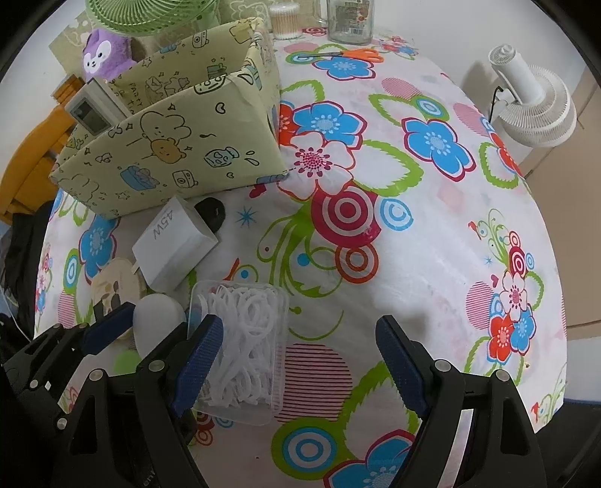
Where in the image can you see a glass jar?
(349, 18)

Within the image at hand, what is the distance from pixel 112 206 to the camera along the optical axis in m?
0.163

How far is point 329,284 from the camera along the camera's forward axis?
0.151 m

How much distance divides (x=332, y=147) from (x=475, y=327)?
0.614 feet

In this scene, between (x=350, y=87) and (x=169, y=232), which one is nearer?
(x=169, y=232)

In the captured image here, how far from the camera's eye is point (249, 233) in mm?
167

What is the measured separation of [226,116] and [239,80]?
2.2cm

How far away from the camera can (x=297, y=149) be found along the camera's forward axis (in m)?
0.186

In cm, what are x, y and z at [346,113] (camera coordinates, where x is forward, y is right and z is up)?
(19.7, 4.8, 14.4)

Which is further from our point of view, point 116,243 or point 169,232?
point 116,243

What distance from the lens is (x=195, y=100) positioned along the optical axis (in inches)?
3.51

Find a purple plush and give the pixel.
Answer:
(105, 52)

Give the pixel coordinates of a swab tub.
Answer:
(285,18)

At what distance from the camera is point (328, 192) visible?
0.171 metres

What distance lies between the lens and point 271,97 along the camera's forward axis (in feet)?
0.476

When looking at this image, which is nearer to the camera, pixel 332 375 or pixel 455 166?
pixel 332 375

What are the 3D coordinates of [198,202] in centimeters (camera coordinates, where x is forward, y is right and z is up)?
(17.8, -8.5, 4.6)

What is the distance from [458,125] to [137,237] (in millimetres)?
360

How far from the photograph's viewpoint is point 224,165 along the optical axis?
143 millimetres

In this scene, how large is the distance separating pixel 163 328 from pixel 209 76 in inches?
9.96

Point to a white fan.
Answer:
(533, 109)
